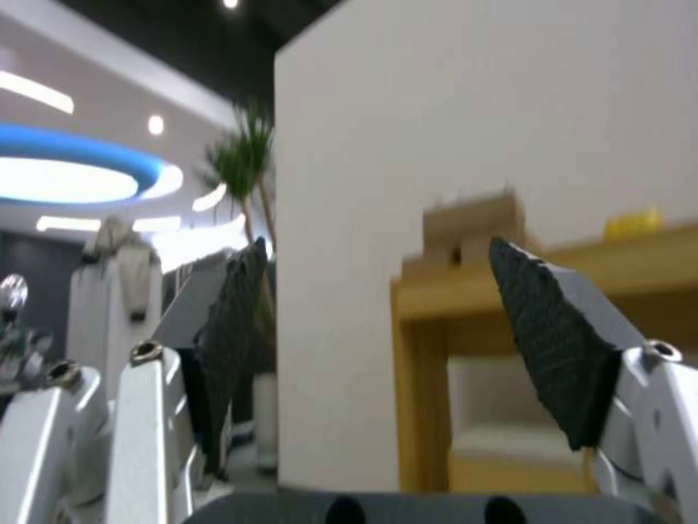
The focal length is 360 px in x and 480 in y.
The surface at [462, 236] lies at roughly 3.7 ft from the camera.
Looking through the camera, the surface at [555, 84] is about 4.6 ft away.
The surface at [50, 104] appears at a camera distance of 12.3 ft.
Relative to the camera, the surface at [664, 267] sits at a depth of 2.7 ft.
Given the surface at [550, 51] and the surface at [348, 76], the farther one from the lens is the surface at [348, 76].
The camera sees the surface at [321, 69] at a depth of 7.0 ft.
